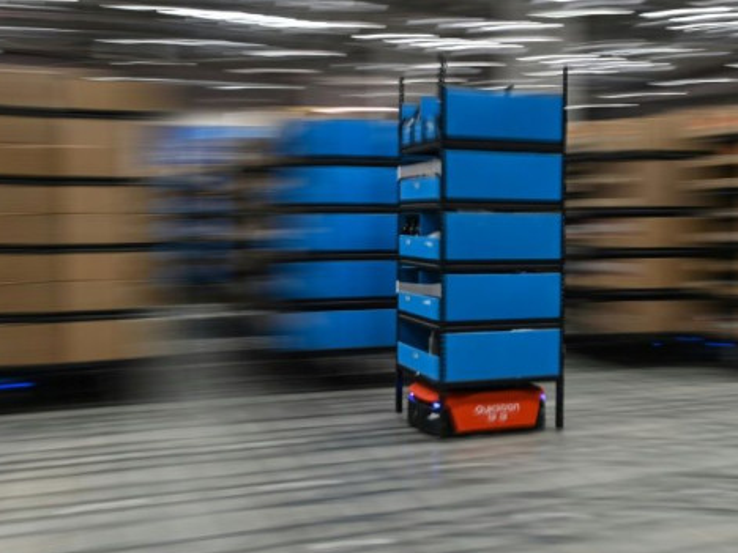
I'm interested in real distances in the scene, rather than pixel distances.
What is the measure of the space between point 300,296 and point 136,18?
1178cm

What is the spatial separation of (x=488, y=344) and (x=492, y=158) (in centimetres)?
110

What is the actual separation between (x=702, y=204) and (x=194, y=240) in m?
5.58

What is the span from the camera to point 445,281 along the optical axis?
15.8 feet

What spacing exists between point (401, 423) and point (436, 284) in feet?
3.12

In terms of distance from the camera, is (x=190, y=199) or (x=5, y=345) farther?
(x=190, y=199)

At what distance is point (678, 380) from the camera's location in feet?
21.6

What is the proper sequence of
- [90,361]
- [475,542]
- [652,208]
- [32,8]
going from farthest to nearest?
[32,8], [652,208], [90,361], [475,542]

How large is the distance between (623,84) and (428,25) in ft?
32.2

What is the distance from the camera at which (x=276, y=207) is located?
656cm

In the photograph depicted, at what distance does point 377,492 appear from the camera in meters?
3.88

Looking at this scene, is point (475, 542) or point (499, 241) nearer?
point (475, 542)

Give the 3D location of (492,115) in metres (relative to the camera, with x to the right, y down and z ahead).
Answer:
(0.73, -0.95, 4.84)

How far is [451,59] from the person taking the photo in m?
19.6

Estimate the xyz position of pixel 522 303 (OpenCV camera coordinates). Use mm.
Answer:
(925, 160, 4945)

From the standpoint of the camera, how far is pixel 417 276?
5.55 metres

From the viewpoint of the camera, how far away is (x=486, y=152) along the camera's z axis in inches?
191

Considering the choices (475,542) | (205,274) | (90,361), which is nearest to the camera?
(475,542)

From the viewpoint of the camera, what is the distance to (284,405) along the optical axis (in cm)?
574

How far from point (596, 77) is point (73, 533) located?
22.2 metres

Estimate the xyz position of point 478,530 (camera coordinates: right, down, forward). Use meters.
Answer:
(0.45, 1.04, 3.40)

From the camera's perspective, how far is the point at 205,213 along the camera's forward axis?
9705 mm

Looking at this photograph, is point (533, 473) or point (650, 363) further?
point (650, 363)
